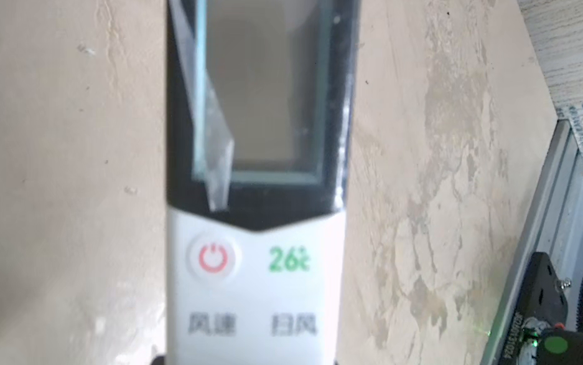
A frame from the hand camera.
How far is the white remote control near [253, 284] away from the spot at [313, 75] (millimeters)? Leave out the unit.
31
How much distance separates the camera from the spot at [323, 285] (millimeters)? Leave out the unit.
68
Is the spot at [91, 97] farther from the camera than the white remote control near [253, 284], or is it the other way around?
spot at [91, 97]
